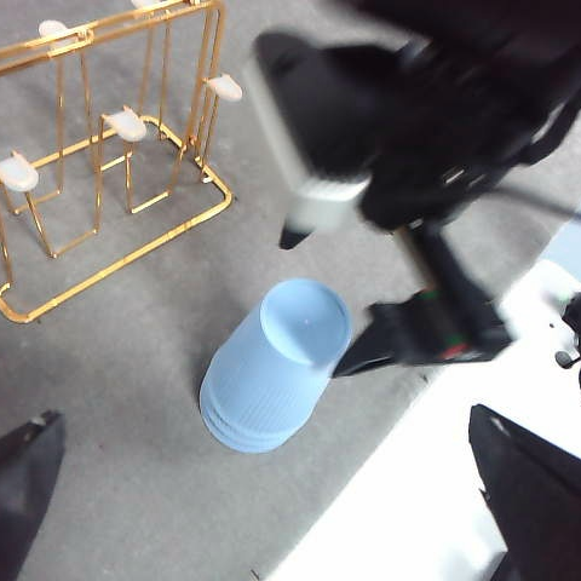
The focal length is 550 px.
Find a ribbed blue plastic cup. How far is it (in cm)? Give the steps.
Location: (268, 375)
Edges: (234, 330), (317, 401)
Size in pixels = √((317 - 234)² + (401 - 330)²) = 109 px
Physical size ≈ 7.0 cm
Distance from the camera = focal length · physical size / size in pixels = 550 · 7.0 / 109 = 35.3 cm
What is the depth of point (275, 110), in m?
0.194
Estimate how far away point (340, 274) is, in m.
0.533
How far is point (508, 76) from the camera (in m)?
0.188
